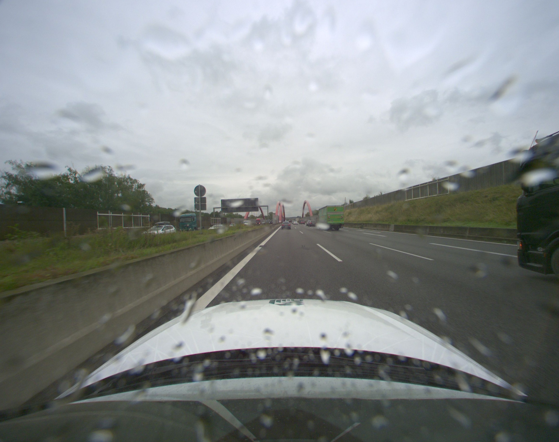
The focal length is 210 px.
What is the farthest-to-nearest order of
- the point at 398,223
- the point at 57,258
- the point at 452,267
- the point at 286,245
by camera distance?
1. the point at 398,223
2. the point at 286,245
3. the point at 452,267
4. the point at 57,258

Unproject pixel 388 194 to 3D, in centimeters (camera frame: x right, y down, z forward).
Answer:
(2336, -547, 4669)

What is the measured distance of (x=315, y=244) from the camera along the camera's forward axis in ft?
44.7

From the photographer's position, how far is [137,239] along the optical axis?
5.91m

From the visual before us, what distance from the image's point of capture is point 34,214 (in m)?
20.9

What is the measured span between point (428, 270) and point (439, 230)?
54.4ft

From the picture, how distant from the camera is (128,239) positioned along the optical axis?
19.3ft

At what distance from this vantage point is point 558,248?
4854 millimetres

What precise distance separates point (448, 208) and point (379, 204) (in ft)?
88.7

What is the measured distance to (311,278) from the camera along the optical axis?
217 inches

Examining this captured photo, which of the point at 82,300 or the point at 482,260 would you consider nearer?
the point at 82,300

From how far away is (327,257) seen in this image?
866cm

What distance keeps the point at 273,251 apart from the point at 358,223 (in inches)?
1620

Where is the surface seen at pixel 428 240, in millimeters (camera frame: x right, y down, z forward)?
(10609, 1494, 15268)

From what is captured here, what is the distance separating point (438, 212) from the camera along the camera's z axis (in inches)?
963

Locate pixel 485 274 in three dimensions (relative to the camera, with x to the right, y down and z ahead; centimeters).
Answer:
(550, 148, 571)

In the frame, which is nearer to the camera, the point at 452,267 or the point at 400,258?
the point at 452,267

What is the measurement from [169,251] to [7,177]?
59.3m

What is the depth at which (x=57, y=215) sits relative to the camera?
23.0 metres

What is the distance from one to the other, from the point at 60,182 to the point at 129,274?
55.2 meters

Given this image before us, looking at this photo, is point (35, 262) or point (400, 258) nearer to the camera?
point (35, 262)

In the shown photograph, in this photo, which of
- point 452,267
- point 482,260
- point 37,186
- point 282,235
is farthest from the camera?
point 37,186

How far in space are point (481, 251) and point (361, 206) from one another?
5582cm
